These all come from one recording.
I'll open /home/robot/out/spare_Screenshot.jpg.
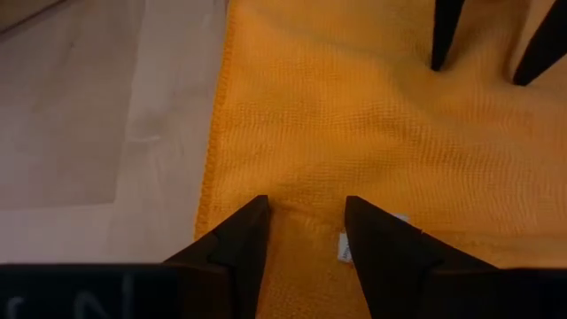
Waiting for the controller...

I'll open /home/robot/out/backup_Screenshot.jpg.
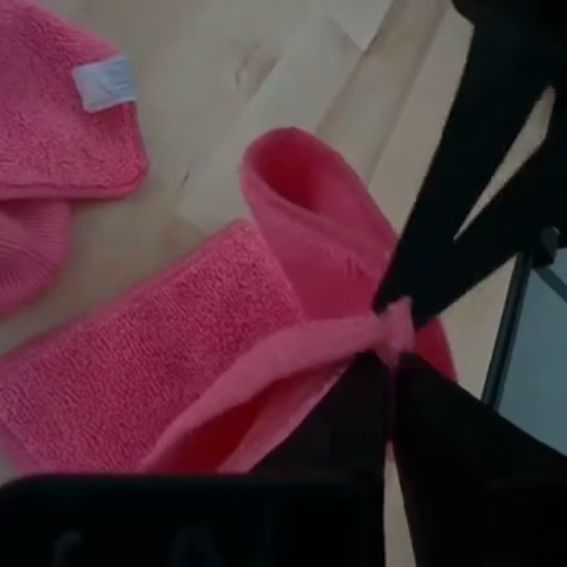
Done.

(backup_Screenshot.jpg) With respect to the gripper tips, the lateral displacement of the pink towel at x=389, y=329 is 0.001 m left.
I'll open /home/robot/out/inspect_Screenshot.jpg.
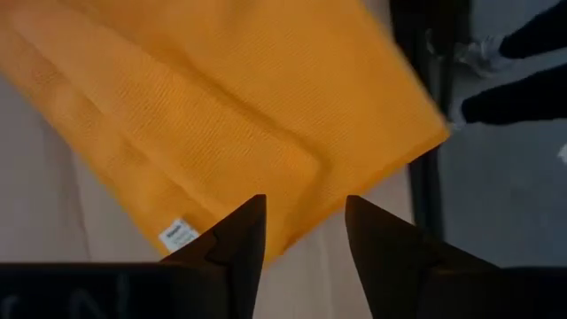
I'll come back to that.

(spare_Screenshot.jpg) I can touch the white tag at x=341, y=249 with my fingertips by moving 0.010 m right, 0.010 m down and 0.010 m back.
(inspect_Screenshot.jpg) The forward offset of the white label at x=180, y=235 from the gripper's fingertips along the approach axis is 0.045 m.
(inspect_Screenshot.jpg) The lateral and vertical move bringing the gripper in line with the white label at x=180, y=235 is 0.071 m left and 0.041 m down.
